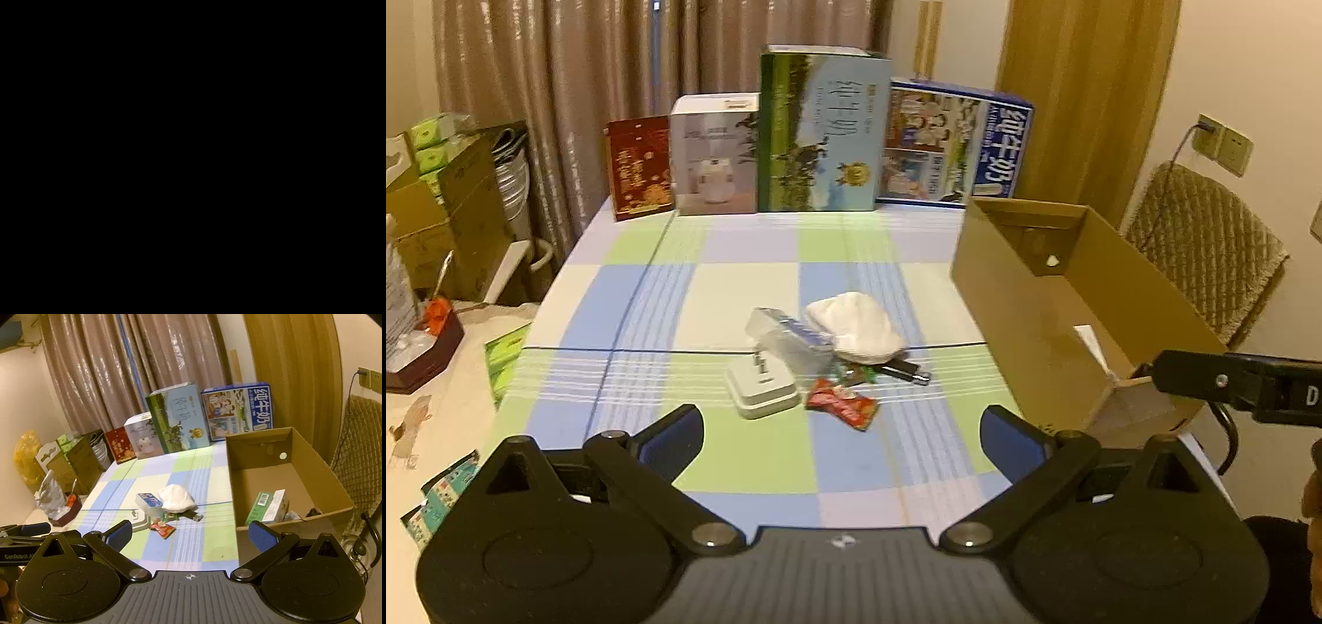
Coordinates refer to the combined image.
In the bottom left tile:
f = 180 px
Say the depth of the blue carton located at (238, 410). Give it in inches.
The blue carton located at (238, 410) has a depth from the camera of 26 inches.
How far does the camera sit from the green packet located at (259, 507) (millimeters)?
The distance from the camera to the green packet located at (259, 507) is 357 millimeters.
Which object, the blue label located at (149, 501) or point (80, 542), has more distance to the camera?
Between the blue label located at (149, 501) and point (80, 542), the greater distance from the camera belongs to the blue label located at (149, 501).
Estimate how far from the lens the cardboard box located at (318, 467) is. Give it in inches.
The depth of the cardboard box located at (318, 467) is 13 inches.
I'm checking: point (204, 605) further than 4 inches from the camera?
No.
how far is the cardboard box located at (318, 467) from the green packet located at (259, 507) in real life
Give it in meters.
Taking depth into account, the green packet located at (259, 507) and the cardboard box located at (318, 467) are 0.17 meters apart.
